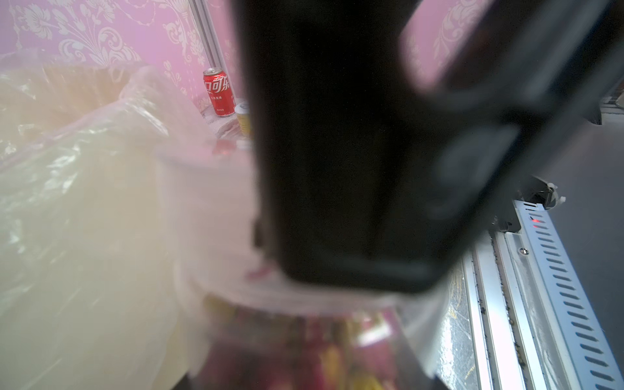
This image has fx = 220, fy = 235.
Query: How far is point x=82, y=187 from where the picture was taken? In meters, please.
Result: I'd say 0.086 m.
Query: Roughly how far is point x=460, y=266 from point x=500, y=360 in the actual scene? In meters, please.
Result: Around 0.105 m, point to point.
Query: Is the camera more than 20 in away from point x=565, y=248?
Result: no
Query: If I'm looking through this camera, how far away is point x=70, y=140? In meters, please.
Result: I'd say 0.083 m.
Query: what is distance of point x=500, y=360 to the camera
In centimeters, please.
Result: Point x=500, y=360 sits about 23.9 cm away.
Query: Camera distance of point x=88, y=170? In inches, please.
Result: Roughly 3.4 in.
